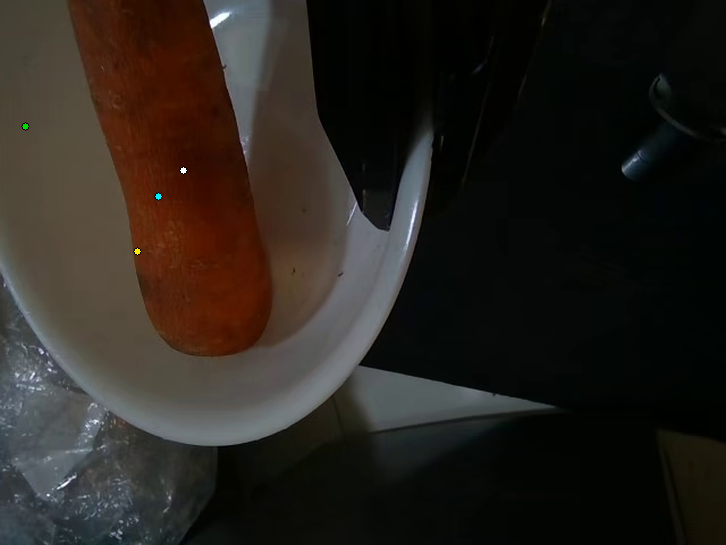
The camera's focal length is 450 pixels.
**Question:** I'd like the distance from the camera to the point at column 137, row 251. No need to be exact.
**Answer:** Maybe 0.11 m.

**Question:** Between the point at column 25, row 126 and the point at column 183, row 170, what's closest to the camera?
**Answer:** It looks like the point at column 183, row 170 is nearer.

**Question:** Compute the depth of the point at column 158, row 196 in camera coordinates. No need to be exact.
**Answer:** That's 0.10 m.

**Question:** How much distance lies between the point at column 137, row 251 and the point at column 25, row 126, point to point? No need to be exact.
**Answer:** roughly 0.05 m

